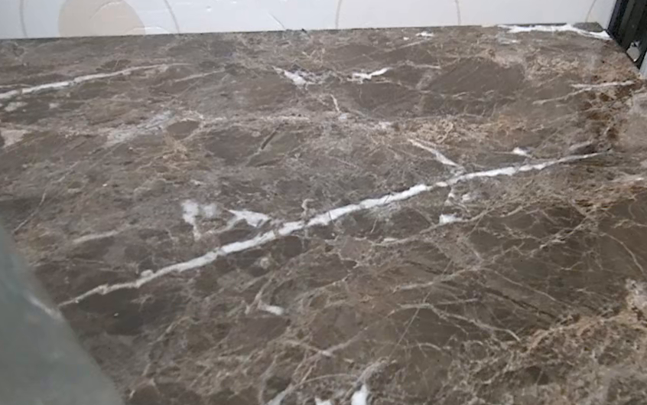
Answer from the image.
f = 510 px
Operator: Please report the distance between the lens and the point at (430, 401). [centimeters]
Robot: 18.4 cm
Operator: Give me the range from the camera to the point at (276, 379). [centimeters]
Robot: 19.8 cm
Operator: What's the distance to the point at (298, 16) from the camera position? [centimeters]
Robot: 44.1 cm
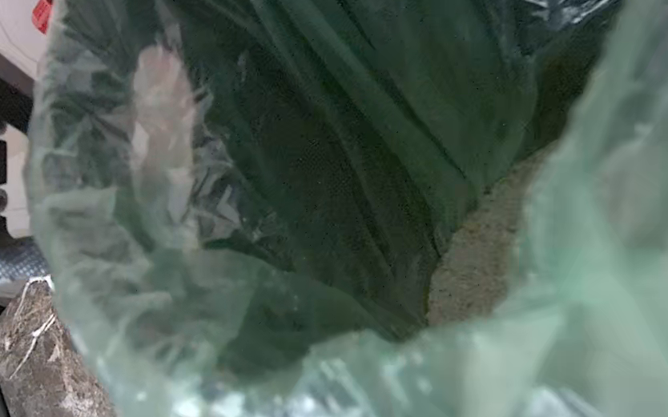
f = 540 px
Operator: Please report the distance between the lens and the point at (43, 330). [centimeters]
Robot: 50.5 cm
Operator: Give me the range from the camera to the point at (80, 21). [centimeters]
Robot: 12.9 cm
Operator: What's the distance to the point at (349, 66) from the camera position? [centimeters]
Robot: 20.7 cm
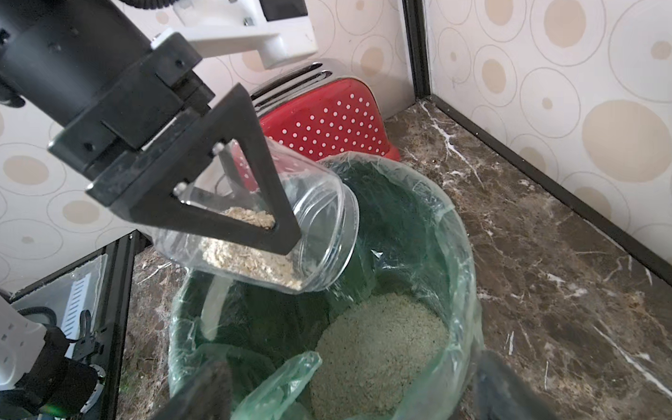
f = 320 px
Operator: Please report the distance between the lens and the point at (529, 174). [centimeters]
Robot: 51.7 cm
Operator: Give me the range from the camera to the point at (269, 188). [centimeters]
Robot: 15.4 cm
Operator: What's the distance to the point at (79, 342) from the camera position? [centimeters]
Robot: 55.5 cm
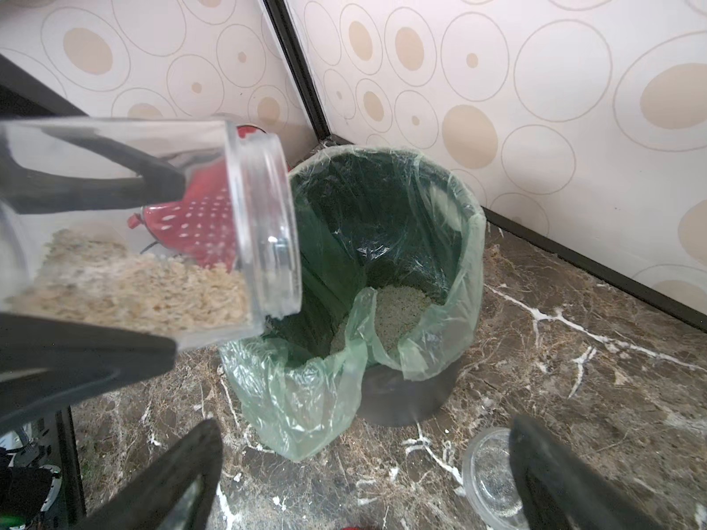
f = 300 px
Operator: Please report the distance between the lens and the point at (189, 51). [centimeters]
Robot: 56.4 cm
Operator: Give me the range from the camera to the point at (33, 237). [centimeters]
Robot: 8.0 cm
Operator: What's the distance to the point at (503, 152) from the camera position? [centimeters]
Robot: 44.6 cm
